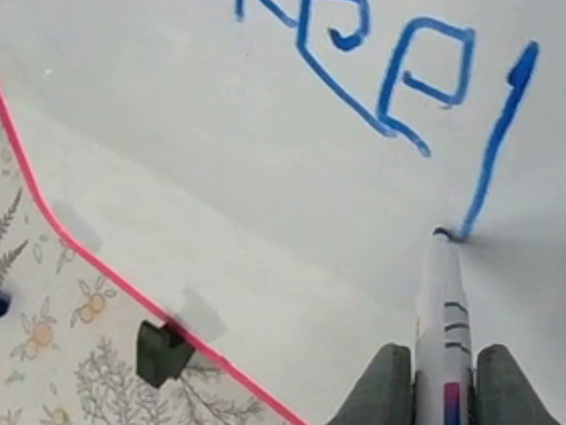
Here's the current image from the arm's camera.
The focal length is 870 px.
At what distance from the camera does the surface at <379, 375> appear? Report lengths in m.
Roughly 0.126 m
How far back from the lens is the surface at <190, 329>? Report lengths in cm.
Roughly 36.3 cm
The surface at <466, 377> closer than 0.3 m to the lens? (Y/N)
Y
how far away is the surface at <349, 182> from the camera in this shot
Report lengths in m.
Roughly 0.217 m
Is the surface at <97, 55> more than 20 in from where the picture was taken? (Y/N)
N
